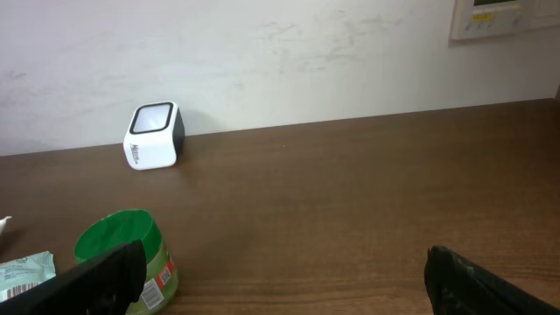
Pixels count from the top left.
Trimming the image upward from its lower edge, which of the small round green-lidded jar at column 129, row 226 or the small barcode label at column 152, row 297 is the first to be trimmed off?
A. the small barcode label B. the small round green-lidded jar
A
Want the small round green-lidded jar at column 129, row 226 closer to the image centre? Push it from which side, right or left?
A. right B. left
B
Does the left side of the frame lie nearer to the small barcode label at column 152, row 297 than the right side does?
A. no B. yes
B
